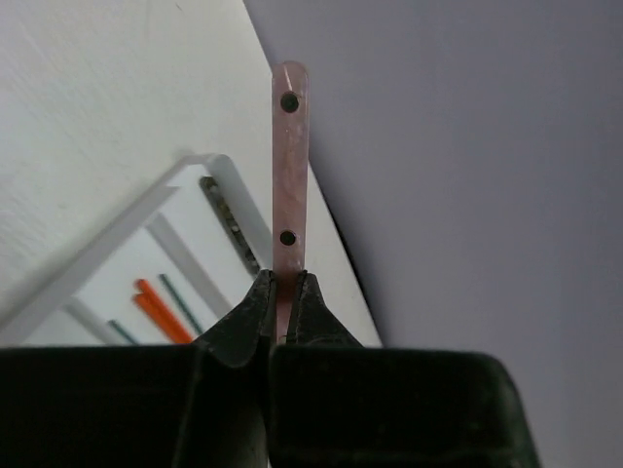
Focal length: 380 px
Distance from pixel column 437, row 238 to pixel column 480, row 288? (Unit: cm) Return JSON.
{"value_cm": 9.6}
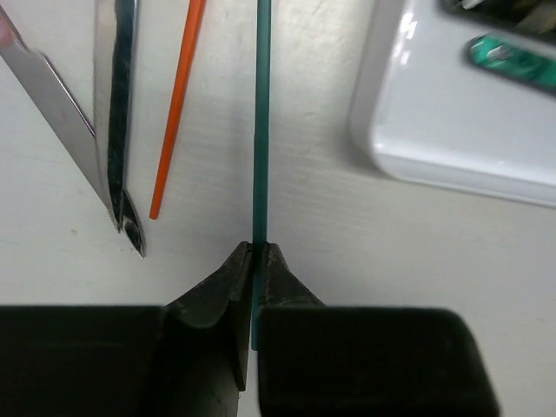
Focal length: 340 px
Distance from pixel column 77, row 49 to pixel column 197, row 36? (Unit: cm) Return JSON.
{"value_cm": 5.6}
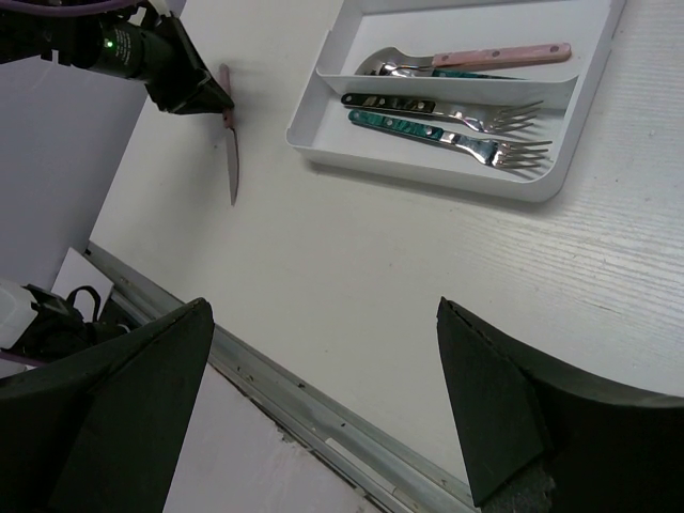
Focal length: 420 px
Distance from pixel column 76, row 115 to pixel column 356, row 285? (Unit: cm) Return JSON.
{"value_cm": 61.6}
